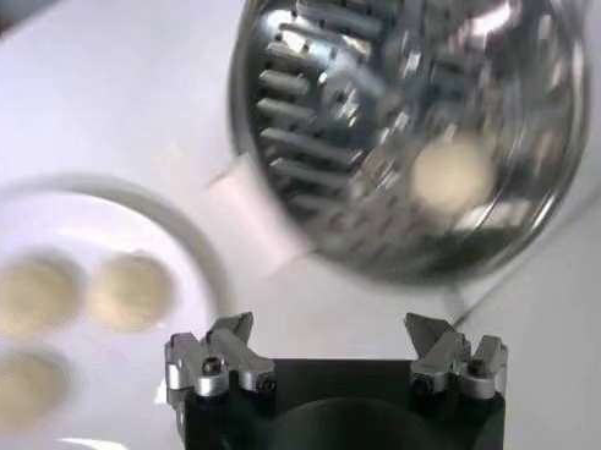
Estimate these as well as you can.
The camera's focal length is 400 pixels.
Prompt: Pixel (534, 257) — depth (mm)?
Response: ~579 millimetres

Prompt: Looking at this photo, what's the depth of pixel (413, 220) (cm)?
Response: ~36.0 centimetres

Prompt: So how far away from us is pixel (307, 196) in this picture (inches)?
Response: ~13.3 inches

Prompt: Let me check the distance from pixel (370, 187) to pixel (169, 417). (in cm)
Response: ~35.3 centimetres

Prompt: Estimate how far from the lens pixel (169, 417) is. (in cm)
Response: ~46.7 centimetres

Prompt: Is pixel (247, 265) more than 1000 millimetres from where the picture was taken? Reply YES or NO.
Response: NO

